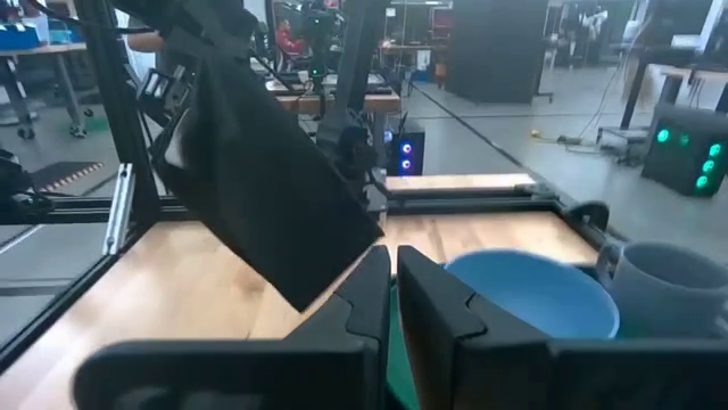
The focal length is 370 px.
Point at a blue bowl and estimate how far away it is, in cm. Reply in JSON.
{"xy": [539, 288], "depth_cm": 38.0}
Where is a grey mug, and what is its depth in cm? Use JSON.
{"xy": [666, 284], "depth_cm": 32.8}
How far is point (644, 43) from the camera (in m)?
3.596
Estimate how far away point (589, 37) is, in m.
4.366
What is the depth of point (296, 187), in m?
0.316
